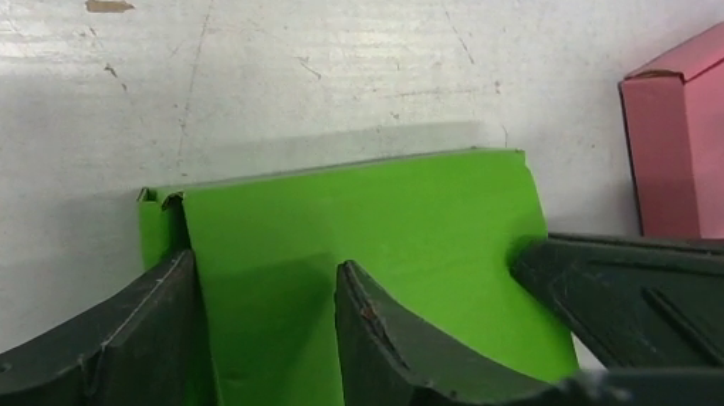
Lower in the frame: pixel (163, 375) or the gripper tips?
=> pixel (163, 375)
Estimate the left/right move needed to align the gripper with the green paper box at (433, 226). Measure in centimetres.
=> right: 5.0 cm
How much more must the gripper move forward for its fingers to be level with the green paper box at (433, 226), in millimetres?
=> ~22 mm
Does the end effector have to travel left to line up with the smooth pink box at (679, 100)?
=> no
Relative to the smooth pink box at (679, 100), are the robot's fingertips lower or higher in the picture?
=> lower
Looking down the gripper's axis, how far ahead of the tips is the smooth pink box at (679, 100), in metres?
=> ~0.100 m
